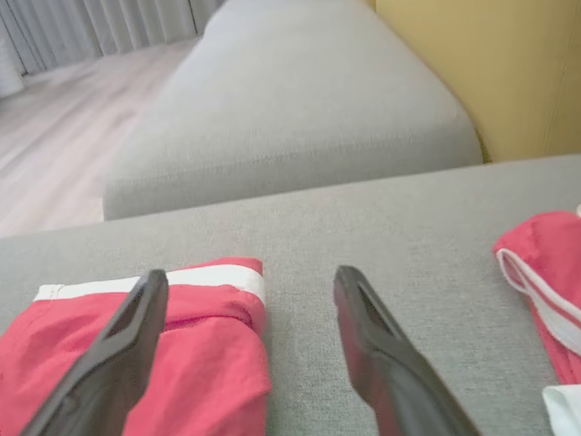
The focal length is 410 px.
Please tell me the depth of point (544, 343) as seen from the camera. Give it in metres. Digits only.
0.222

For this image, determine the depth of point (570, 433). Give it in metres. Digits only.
0.173

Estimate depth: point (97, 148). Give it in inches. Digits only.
66.5

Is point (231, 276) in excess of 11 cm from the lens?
yes

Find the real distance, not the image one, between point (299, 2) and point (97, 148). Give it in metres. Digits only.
0.975

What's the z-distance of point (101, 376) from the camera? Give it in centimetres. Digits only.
6.9

